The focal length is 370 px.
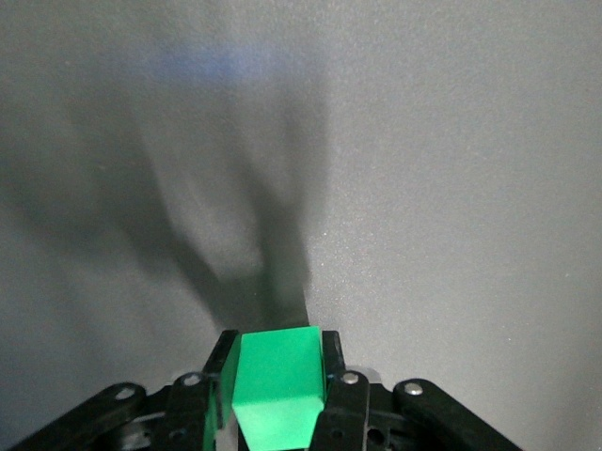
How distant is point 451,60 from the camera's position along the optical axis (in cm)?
13.2

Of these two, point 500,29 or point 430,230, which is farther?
point 430,230

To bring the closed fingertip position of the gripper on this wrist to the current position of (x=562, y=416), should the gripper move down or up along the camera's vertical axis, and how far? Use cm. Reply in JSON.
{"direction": "down", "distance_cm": 7.0}

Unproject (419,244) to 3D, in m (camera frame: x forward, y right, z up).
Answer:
(0.168, 0.053, -0.007)

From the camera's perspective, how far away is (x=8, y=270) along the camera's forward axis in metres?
0.145

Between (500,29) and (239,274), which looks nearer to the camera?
(500,29)

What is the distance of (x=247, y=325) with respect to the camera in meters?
0.176

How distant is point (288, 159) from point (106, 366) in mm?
134

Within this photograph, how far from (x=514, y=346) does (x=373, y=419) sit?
5.89 inches

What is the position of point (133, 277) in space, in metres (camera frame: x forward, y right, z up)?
(0.155, -0.073, -0.021)

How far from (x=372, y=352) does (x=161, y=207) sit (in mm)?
132

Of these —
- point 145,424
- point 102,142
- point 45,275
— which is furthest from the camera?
point 45,275

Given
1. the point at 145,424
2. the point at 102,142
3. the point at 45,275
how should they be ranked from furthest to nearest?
the point at 45,275 → the point at 102,142 → the point at 145,424

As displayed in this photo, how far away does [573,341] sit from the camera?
0.716 feet

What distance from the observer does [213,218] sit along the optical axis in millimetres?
147

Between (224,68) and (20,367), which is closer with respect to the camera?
(224,68)

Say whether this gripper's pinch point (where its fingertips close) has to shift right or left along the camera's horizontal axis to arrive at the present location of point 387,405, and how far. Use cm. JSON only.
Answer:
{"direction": "right", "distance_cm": 3.6}

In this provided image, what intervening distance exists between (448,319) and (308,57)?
14.8cm

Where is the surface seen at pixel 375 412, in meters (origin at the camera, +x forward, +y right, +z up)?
(0.107, 0.021, -0.054)

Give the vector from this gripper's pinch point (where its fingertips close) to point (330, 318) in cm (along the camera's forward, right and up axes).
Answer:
(1.7, 2.4, 1.8)

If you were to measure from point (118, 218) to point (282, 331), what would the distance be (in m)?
0.079

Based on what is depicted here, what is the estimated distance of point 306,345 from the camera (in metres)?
0.144

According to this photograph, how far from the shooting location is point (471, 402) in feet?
0.761

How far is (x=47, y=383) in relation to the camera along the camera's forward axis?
17.5cm

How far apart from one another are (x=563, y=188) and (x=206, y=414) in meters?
0.174

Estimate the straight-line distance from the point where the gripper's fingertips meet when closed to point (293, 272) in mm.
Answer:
43

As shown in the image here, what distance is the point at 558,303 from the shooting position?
0.200 meters
